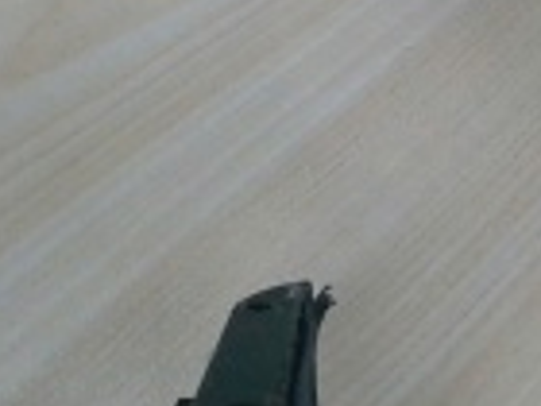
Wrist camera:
Input: What's the 3D distance the surface at (40, 257) to the surface at (222, 67)?
Output: ~5.8 centimetres
Input: distance camera the surface at (79, 133)
Output: About 17.7 centimetres from the camera.
Input: I'd like to know which is nearer the camera: the surface at (40, 257) or the surface at (222, 67).
Output: The nearer one is the surface at (40, 257).
